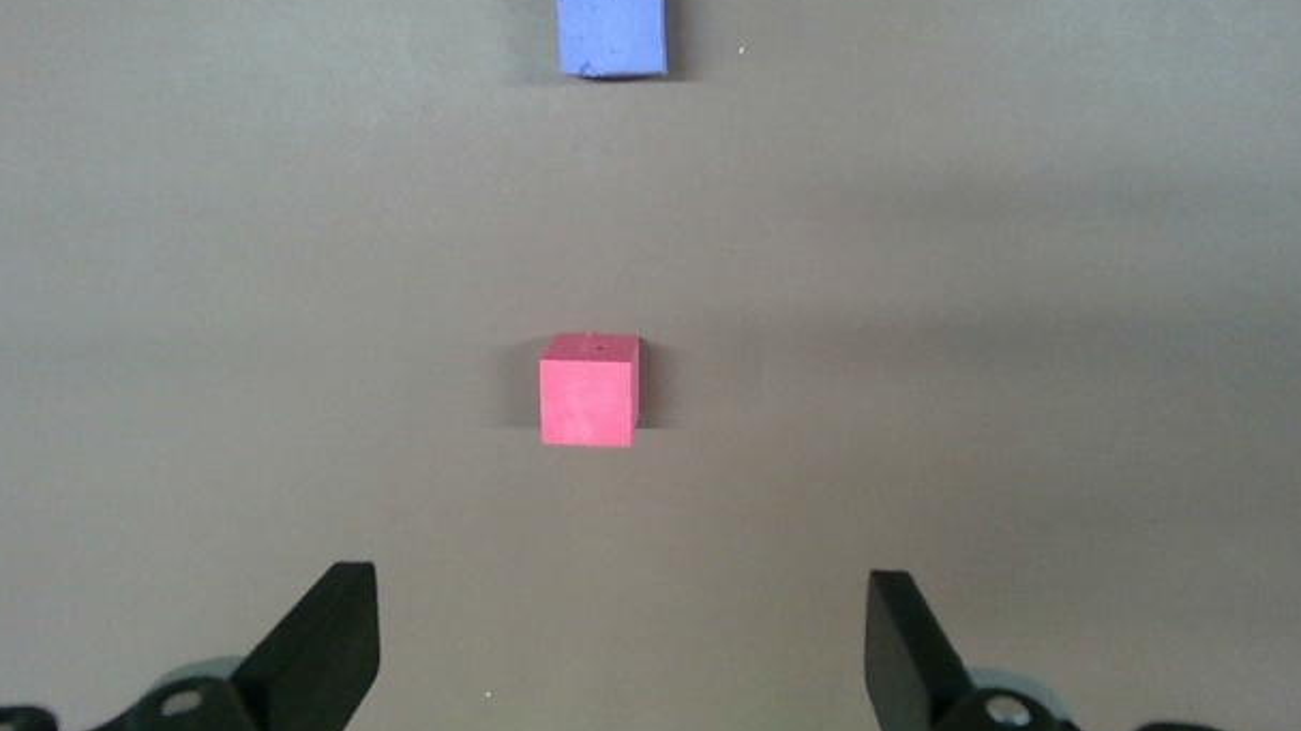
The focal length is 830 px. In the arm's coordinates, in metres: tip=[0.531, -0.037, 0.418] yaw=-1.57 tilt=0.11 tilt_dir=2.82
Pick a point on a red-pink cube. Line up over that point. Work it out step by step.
Red-pink cube: at (590, 369)
Spot straight below the gripper: (681, 274)
Error right in the image ~ -0.059 m
Error up in the image ~ -0.052 m
Image right, in the arm's axes = (cos(yaw), sin(yaw)) = (cos(-1.57), sin(-1.57)) = (0.001, -1.000)
Image up, in the arm's axes = (-sin(yaw), cos(yaw)) = (1.000, 0.001)
Move = error right * image right + error up * image up = -0.059 * (0.001, -1.000) + (-0.052) * (1.000, 0.001) = (-0.052, 0.059) m
Target = tip + move = (0.531, -0.037) + (-0.052, 0.059) = (0.479, 0.022) m
Distance to move = sqrt((-0.052)**2 + 0.059**2) = 0.079 m
Lined up before moving (within 0.02 m)? 0.079 >= 0.02, so no
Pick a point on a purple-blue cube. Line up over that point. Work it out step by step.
Purple-blue cube: at (609, 5)
Spot straight below the gripper: (681, 274)
Error right in the image ~ -0.038 m
Error up in the image ~ 0.171 m
Image right, in the arm's axes = (cos(yaw), sin(yaw)) = (cos(-1.57), sin(-1.57)) = (0.001, -1.000)
Image up, in the arm's axes = (-sin(yaw), cos(yaw)) = (1.000, 0.001)
Move = error right * image right + error up * image up = -0.038 * (0.001, -1.000) + 0.171 * (1.000, 0.001) = (0.171, 0.038) m
Target = tip + move = (0.531, -0.037) + (0.171, 0.038) = (0.702, 0.001) m
Distance to move = sqrt(0.171**2 + 0.038**2) = 0.175 m
Lined up before moving (within 0.02 m)? 0.175 >= 0.02, so no
